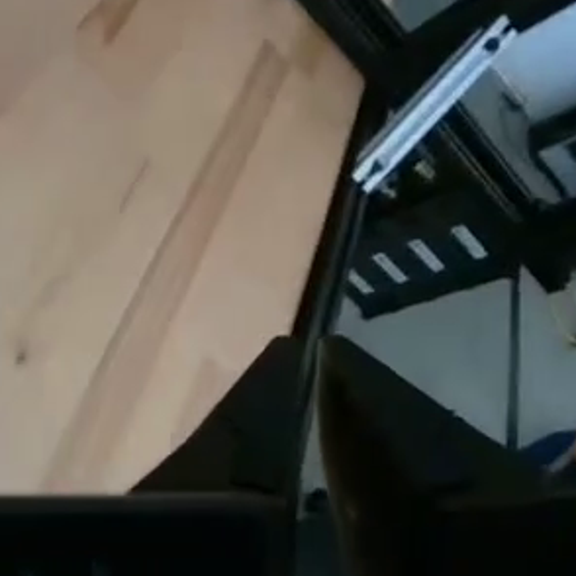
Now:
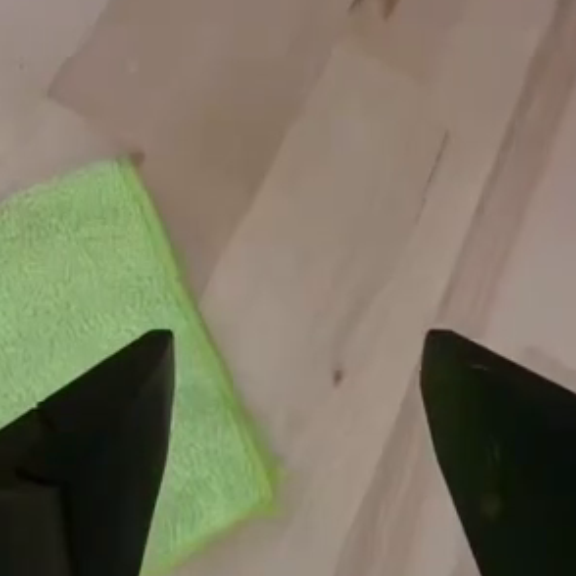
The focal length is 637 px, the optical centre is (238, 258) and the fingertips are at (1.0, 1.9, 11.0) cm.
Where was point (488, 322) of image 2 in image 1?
[171, 330]
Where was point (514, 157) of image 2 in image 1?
[199, 201]
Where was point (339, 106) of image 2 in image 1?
[53, 108]
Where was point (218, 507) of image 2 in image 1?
out of view
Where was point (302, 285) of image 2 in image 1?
out of view
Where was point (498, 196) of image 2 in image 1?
[184, 230]
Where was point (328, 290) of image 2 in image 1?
[20, 272]
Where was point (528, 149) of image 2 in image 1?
[211, 197]
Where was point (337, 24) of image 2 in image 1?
[60, 39]
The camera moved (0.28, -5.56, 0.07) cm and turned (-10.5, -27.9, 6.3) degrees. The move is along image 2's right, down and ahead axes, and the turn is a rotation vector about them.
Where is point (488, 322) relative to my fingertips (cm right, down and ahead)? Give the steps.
Same point in image 1: (171, 330)
Lens distortion: small
With the camera's turn undone = (171, 330) rotated by (10.5, 27.9, -6.3) degrees = (496, 201)
Parallax in y = 201 - 322 = -121 px
Pixels from centre = 201 - 258 = -57 px
Depth = (focal length × move down - pixels from centre × move ahead) / parallax = (637 × (-5.56) - (-57) × 0.07) / (-121) = (-3541.72 - (-3.99)) / (-121) = -3537.73 / (-121) = 29.2 cm
Right of the camera = (x - centre x) × depth / focal length = (488 - 238) × 29.2 / 637 = 11.5 cm
Down from the camera = (y - centre y) × depth / focal length = (322 - 258) × 29.2 / 637 = 2.9 cm
Offset = (right, down, depth) - fingertips = (11.5, 2.9, 29.2) - (1.0, 1.9, 11.0) = (10.5, 1.0, 18.2) cm
Between the fingers? no
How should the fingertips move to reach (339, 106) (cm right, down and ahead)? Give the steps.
Same point in image 1: (53, 108)
Lens distortion: small
With the camera's turn undone = (53, 108) rotated by (10.5, 27.9, -6.3) degrees = (346, -13)
Parallax in y = -13 - 106 = -119 px
Pixels from centre = -13 - 258 = -271 px
Depth = (focal length × move down - pixels from centre × move ahead) / parallax = (637 × (-5.56) - (-271) × 0.07) / (-119) = (-3541.72 - (-18.97)) / (-119) = -3522.75 / (-119) = 29.6 cm
Right of the camera = (x - centre x) × depth / focal length = (339 - 238) × 29.6 / 637 = 4.7 cm
Down from the camera = (y - centre y) × depth / focal length = (106 - 258) × 29.6 / 637 = -7.1 cm
Offset = (right, down, depth) - fingertips = (4.7, -7.1, 29.6) - (1.0, 1.9, 11.0) = (3.7, -9.0, 18.6) cm
Between the fingers? no
